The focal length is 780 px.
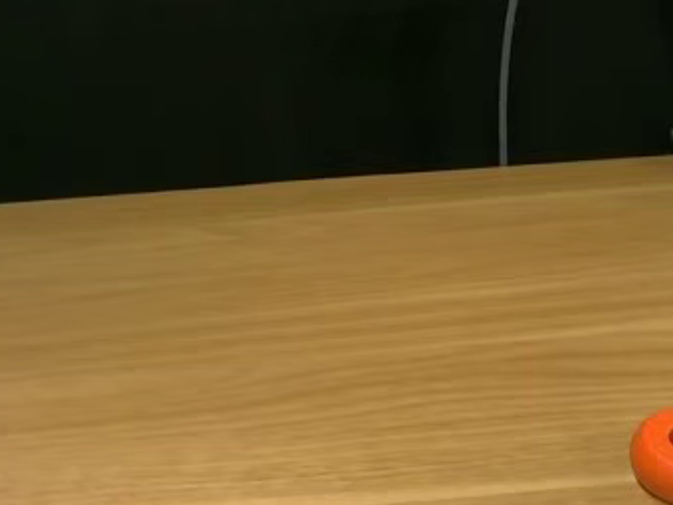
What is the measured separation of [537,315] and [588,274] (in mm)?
57

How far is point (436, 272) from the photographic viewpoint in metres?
0.467

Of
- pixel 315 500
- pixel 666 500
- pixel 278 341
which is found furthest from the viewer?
pixel 278 341

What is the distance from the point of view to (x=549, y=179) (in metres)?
0.579

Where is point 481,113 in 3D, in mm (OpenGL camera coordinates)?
(131, 123, -694)

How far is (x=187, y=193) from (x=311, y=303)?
211 mm

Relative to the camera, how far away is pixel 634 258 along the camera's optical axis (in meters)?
0.459

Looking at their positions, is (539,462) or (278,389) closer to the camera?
(539,462)

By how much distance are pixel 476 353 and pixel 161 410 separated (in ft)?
0.512

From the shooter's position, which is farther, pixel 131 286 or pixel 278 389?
pixel 131 286

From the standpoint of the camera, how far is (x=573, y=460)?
1.016 ft

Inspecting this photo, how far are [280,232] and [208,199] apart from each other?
0.304 ft

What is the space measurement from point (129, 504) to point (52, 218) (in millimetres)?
331

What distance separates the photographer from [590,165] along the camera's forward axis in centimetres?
59.6

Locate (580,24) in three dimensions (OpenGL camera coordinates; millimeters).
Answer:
(207, 192, -653)

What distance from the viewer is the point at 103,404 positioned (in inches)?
14.87

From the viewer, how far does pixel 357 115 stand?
696 mm

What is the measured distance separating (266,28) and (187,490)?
1.467ft

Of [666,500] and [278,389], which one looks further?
[278,389]

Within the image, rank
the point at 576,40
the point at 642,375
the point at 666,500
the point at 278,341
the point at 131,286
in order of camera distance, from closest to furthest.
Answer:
the point at 666,500 → the point at 642,375 → the point at 278,341 → the point at 131,286 → the point at 576,40

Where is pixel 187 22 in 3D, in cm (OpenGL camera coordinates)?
(-12.2, 18.9, -66.3)

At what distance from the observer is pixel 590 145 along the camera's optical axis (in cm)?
69.7

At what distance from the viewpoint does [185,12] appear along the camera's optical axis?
659 millimetres
